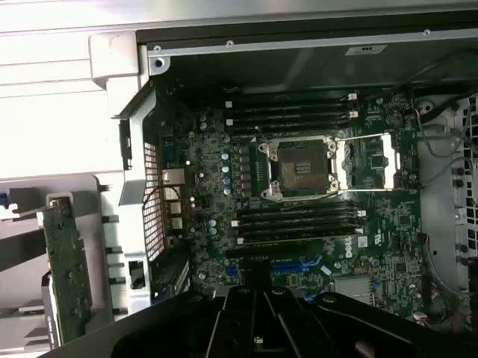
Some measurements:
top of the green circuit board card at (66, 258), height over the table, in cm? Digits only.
7.9
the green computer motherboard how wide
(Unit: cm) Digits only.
30.5
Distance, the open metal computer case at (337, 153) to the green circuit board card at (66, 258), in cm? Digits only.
32.4
